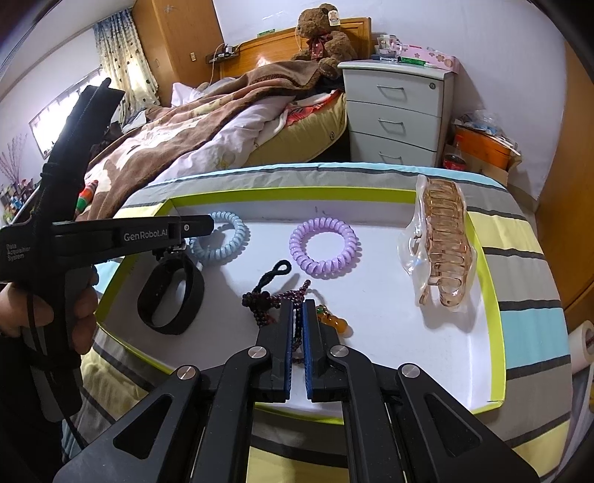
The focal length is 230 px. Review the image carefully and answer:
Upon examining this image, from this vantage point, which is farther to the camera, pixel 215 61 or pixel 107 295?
pixel 215 61

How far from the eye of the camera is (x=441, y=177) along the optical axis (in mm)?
214

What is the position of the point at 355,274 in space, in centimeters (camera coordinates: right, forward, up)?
(4.2, 15.5, -1.7)

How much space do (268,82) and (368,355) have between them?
3.186 feet

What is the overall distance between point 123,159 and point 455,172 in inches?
42.98

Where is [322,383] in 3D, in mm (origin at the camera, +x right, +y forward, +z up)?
(9, 66, -44)

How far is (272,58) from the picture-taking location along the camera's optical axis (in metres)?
1.203

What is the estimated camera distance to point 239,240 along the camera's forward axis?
0.622 ft

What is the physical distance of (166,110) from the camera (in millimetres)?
1358

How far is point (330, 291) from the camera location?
0.491ft

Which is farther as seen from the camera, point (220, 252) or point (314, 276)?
point (220, 252)

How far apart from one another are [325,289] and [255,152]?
61.2 centimetres

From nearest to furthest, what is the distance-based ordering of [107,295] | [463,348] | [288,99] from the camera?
[463,348], [107,295], [288,99]

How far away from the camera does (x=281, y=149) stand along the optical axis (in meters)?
0.713

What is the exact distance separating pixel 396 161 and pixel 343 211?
81.1 centimetres

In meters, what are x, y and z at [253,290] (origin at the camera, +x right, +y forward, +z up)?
(-0.029, 0.153, -0.028)

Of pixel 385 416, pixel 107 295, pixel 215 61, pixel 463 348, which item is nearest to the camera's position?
pixel 385 416

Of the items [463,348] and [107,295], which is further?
[107,295]

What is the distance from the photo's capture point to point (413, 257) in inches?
5.60

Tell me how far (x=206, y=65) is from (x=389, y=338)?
2.307 m

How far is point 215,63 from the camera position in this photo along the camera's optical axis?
4.729 ft

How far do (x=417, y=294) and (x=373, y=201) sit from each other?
8.6cm

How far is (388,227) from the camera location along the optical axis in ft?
0.577
